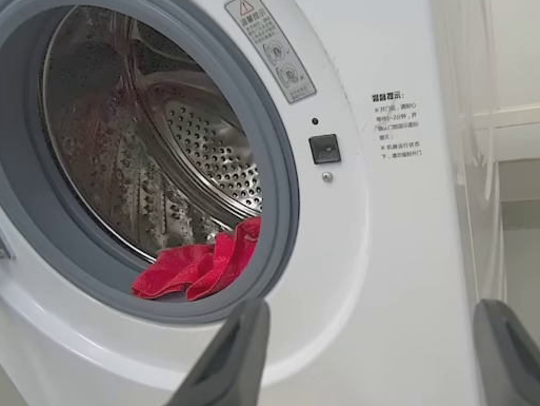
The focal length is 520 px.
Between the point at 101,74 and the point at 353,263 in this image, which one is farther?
the point at 101,74

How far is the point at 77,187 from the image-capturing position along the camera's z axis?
62.7 cm

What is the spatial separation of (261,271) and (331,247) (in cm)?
7.4

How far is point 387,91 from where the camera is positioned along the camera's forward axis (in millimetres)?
333

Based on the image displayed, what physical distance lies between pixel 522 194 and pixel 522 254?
0.430 ft

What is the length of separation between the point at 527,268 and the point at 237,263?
647 mm

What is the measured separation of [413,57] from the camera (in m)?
0.318

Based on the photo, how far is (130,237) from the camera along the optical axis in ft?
2.111

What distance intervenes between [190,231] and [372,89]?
51.2cm

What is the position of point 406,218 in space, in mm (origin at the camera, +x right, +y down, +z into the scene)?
(99, 11, 366)

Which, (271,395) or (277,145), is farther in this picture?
(271,395)

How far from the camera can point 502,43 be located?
995 mm

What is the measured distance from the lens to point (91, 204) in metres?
0.632

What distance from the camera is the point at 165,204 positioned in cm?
81.3

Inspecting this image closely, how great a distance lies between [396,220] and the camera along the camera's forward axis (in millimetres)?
370

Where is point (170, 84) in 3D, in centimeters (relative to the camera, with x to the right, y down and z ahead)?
(-14.0, -16.9, 78.3)

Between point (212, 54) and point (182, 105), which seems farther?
point (182, 105)

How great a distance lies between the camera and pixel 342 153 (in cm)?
38.6

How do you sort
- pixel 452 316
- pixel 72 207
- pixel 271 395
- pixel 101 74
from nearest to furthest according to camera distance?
pixel 452 316
pixel 271 395
pixel 72 207
pixel 101 74

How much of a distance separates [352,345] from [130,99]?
0.538 metres

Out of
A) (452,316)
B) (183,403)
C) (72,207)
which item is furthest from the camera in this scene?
(72,207)

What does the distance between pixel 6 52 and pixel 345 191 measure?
32.1 centimetres

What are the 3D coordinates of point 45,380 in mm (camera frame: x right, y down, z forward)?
(-266, 213, 654)
